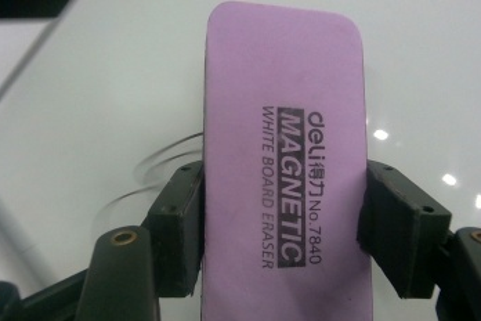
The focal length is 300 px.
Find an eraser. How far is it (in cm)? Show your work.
Pixel: (286, 267)
Edges: (205, 167), (365, 167)
Apparent size = 365 − 205 = 160 px
Physical size ≈ 4.5 cm
Depth = focal length × physical size ÷ apparent size = 300 × 4.5 ÷ 160 = 8.4 cm
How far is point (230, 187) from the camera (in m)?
0.08
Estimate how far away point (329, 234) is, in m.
0.08
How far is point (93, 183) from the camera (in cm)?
14.7
